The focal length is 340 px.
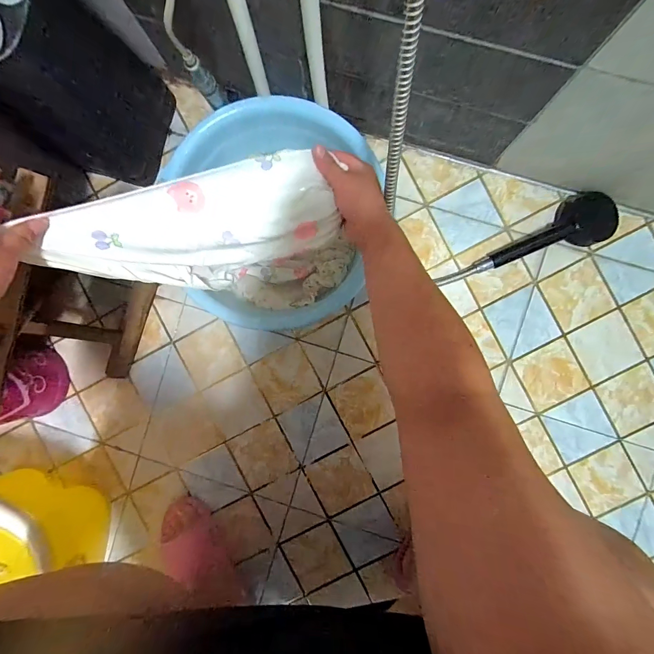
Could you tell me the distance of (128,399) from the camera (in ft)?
2.13

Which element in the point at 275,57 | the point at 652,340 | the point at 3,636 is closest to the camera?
the point at 3,636

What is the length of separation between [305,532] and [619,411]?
24.12 inches

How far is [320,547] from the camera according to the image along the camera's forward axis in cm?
63.8

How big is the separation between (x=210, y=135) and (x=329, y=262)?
259 millimetres

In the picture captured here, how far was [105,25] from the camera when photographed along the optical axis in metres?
0.49

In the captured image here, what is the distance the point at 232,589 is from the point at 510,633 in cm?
63.2

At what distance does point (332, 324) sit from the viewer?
0.63 meters

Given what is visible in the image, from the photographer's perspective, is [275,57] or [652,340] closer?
[275,57]

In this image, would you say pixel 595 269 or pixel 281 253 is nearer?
pixel 281 253

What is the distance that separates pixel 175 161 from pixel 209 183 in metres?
0.18

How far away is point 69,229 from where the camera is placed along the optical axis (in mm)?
341

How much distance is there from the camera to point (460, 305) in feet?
2.02

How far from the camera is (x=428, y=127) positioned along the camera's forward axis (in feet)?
1.74

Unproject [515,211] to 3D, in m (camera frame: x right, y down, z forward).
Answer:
(0.336, -0.206, 0.604)

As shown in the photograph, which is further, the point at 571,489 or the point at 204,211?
the point at 571,489

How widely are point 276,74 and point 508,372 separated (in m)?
0.64

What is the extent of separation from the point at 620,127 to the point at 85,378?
937 mm

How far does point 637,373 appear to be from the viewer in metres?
0.60

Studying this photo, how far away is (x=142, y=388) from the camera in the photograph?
64.7 centimetres

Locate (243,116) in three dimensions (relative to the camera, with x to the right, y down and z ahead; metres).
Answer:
(-0.123, -0.311, 0.503)

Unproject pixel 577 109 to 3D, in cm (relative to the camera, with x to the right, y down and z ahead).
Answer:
(31.5, -27.3, 42.8)

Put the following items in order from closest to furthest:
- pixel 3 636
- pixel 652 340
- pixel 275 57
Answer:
pixel 3 636
pixel 275 57
pixel 652 340
